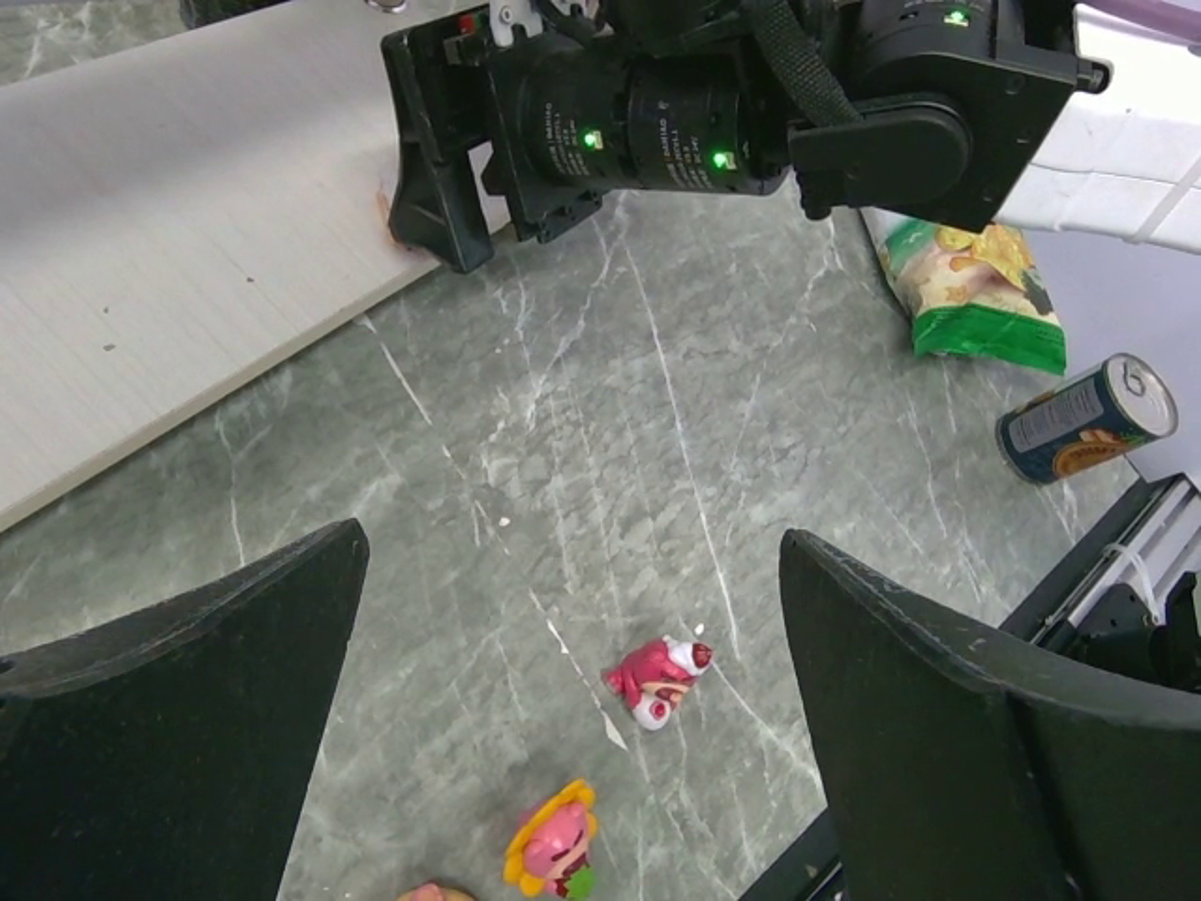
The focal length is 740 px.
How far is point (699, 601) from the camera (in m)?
0.48
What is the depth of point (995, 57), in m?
0.21
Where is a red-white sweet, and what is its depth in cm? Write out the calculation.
Location: (659, 680)
Edge pixels: (642, 646), (682, 696)
Span in the image = √((682 - 642)² + (696 - 646)²) = 64 px
Actual span ≈ 3.4 cm
Distance = focal length · actual span / span in the image = 740 · 3.4 / 64 = 39.3 cm
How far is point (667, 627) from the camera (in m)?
0.46
